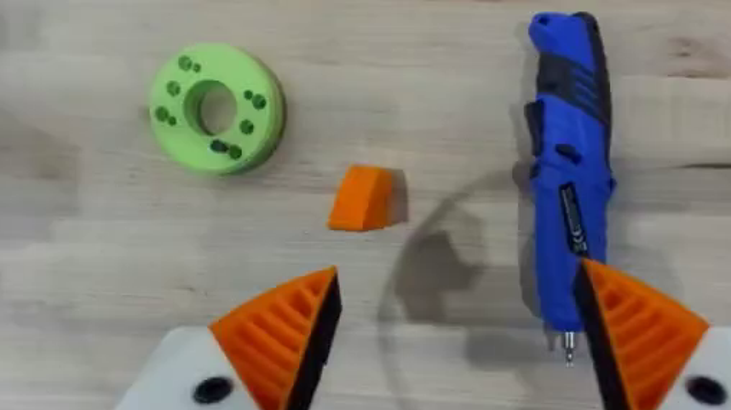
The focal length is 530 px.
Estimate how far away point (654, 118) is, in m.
0.360
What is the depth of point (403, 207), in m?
0.375
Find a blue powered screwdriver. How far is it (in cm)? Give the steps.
Location: (567, 114)
Edges: (532, 189), (613, 186)
Size in pixels = √((613 − 532)² + (189 − 186)²) = 81 px
Actual size ≈ 5.0 cm
Depth = focal length × actual size / size in pixels = 530 × 5.0 / 81 = 32.7 cm
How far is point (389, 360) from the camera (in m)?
0.384
